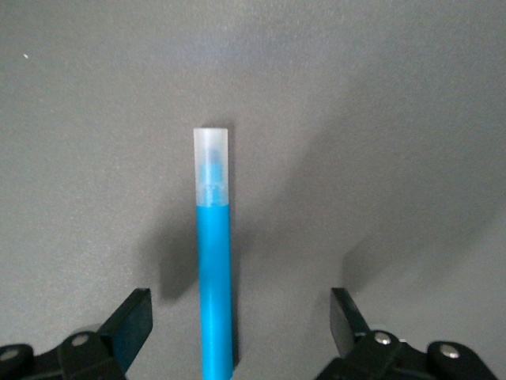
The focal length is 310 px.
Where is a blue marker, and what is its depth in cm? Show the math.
Position in the image: (209, 140)
Edge pixels: (198, 254), (229, 253)
Size in the image = √((229 − 198)² + (254 − 253)²) = 31 px
Physical size ≈ 1.4 cm
Distance from the camera = focal length × physical size ÷ size in the image = 310 × 1.4 ÷ 31 = 14.0 cm
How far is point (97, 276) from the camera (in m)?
0.153
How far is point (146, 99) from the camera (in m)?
0.141
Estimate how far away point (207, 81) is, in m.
0.140
